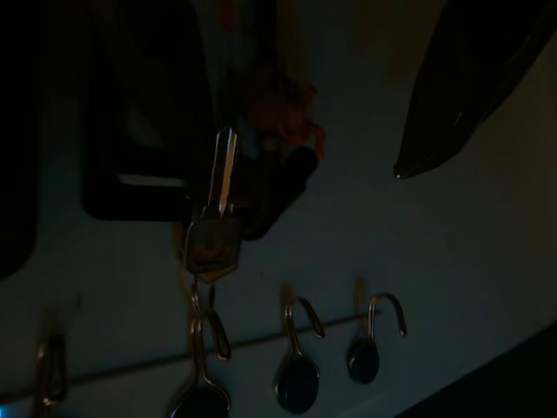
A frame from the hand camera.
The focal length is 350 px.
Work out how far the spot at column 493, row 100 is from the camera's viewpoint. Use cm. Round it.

~7 centimetres

